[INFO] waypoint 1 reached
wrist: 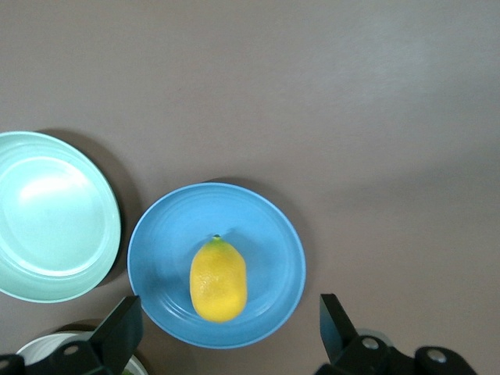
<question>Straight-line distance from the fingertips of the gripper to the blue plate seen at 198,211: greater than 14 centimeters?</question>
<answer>Yes.</answer>
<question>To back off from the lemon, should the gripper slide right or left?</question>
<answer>Right.</answer>
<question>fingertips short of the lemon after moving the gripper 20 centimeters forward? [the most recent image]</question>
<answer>No.</answer>
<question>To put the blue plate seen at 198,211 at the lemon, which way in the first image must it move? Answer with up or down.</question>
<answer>Down.</answer>
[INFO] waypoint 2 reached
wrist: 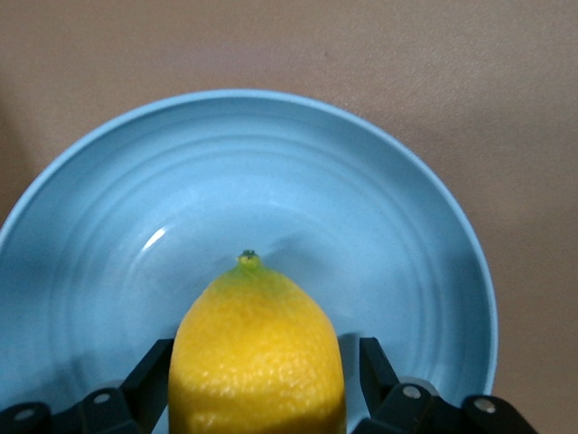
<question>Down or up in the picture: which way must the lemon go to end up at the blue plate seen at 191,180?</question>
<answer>Up.</answer>
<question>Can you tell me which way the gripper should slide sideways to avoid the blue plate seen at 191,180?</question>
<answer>Right.</answer>
